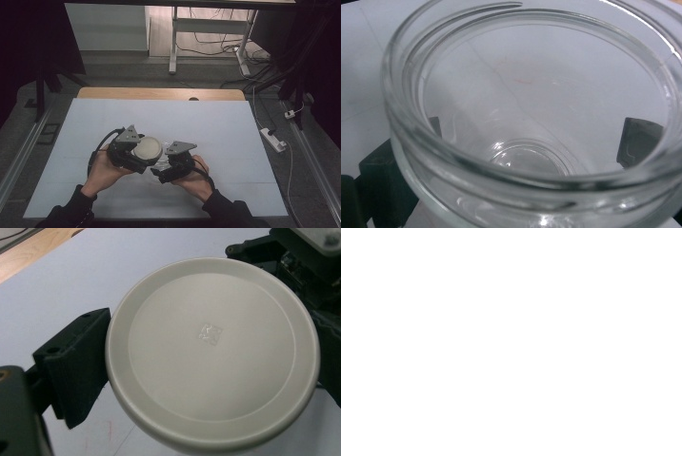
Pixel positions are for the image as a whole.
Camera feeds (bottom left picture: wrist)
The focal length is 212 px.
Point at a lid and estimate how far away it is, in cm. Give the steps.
Pixel: (213, 351)
Edge pixels: (107, 355), (318, 355)
Size in pixels = 318 - 107 = 211 px
Physical size: about 7.7 cm
Distance from the camera = focal length * physical size / size in pixels = 212 * 7.7 / 211 = 7.7 cm
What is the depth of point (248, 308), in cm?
8.7
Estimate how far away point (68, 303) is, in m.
0.30
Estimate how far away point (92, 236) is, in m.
0.39
